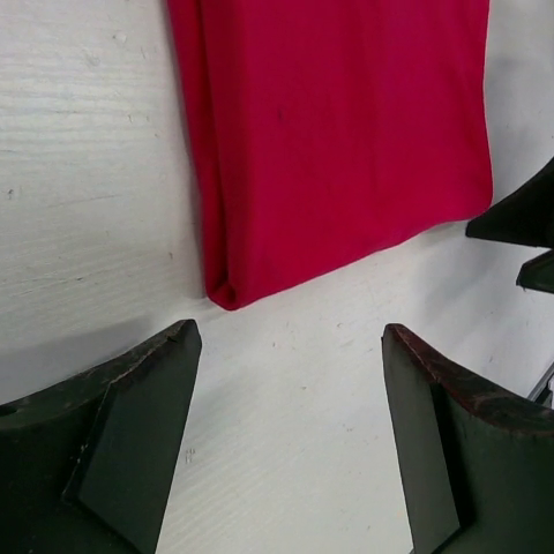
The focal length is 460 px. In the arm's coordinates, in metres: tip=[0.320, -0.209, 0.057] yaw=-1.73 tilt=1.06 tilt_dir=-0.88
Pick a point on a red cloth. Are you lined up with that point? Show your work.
Red cloth: pixel (335, 115)
Where the gripper would land if lowered vertically: (223, 315)
Gap right in the image ≈ 0.057 m
Gap up in the image ≈ 0.079 m
Image right, in the arm's axes = (cos(yaw), sin(yaw)) = (cos(-1.73), sin(-1.73)) = (-0.159, -0.987)
Image up, in the arm's axes = (-sin(yaw), cos(yaw)) = (0.987, -0.159)
Move = gap right * image right + gap up * image up = 0.057 * (-0.159, -0.987) + 0.079 * (0.987, -0.159) = (0.069, -0.069) m
Goal = tip + move = (0.320, -0.209) + (0.069, -0.069) = (0.389, -0.278) m
Length of the move = sqrt(0.069^2 + (-0.069)^2) = 0.098 m
Lined up (within 0.02 m)? 0.098 >= 0.02, so no
